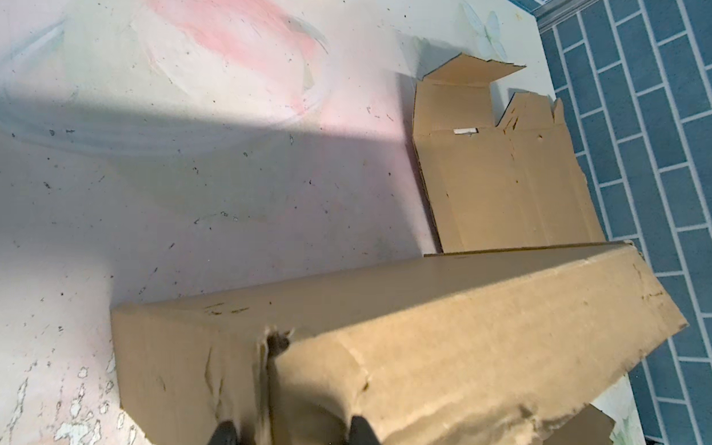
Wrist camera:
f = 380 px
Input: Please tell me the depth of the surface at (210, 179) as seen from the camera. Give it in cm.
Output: 25.6 cm
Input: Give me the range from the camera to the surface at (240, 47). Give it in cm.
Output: 29.6 cm
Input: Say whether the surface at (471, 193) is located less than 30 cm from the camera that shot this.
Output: no
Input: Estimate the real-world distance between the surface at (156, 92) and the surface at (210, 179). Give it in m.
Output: 0.066 m
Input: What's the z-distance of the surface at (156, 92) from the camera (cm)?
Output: 24.0 cm
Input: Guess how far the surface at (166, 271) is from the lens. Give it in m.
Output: 0.224 m
